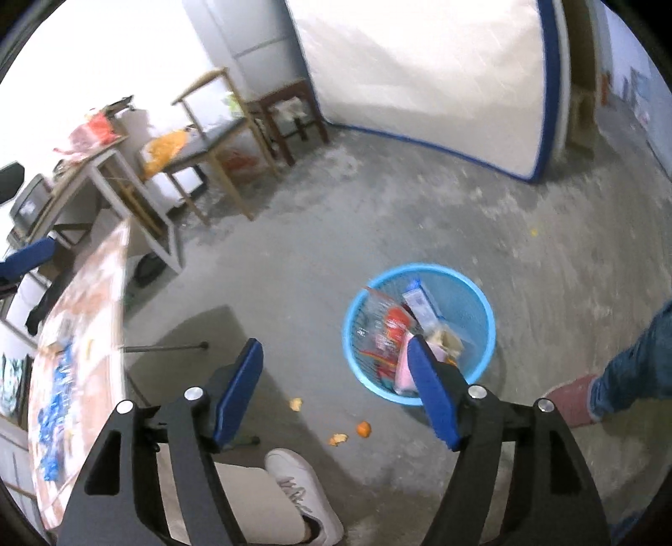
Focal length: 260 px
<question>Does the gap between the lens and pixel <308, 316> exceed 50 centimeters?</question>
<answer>yep</answer>
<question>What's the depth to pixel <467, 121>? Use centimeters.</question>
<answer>about 79.0 centimeters</answer>
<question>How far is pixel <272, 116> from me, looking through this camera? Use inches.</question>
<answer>about 43.1 inches</answer>
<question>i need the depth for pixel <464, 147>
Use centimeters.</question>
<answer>about 90.1 centimeters</answer>
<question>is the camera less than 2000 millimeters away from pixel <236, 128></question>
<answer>yep</answer>
